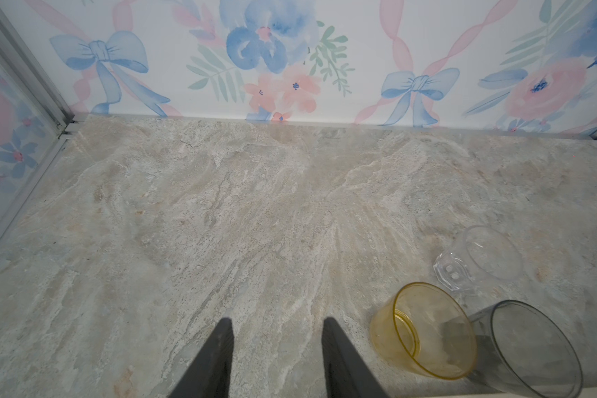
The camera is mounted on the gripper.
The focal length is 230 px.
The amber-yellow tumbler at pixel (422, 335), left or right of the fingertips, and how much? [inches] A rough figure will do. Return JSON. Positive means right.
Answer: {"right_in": 7}
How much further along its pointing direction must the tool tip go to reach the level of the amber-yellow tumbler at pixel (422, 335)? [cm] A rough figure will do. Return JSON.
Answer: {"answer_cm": 11}
